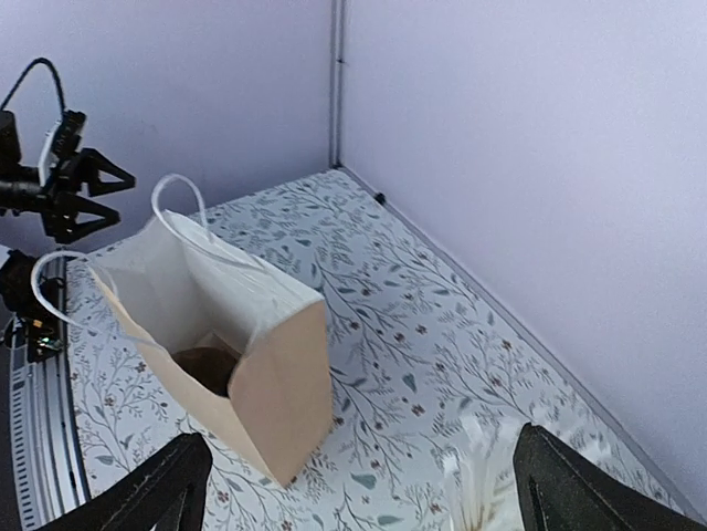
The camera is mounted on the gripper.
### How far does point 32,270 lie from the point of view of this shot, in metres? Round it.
It's 0.48 metres away.

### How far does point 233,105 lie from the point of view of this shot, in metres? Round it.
It's 0.75 metres away.

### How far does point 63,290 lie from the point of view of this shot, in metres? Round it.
It's 0.61 metres away.

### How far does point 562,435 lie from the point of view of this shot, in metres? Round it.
It's 0.46 metres away.

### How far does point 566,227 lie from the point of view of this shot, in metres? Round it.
It's 0.48 metres away.

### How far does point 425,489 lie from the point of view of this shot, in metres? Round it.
It's 0.41 metres away.

